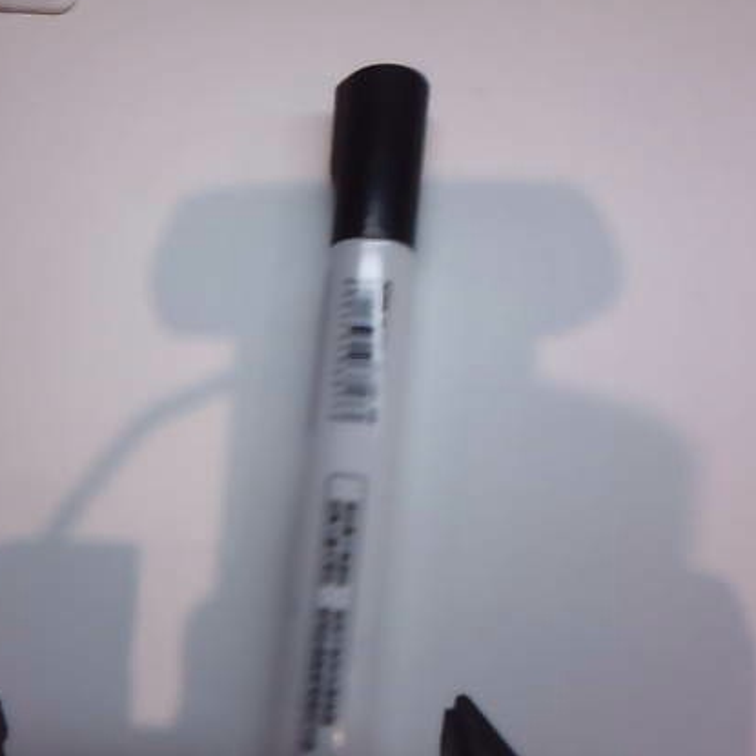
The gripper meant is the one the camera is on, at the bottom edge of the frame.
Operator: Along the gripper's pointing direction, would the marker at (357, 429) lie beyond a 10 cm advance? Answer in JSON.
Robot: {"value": false}
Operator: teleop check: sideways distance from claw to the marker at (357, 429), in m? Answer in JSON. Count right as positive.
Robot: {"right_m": 0.017}
